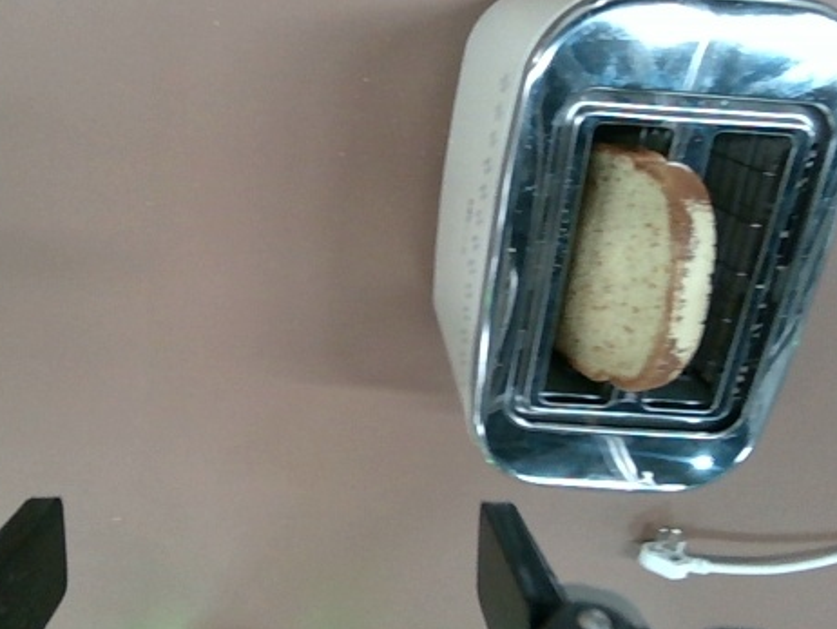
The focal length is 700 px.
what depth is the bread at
0.297 m.
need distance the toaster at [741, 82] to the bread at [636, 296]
0.099 m.
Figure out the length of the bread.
0.102 m.
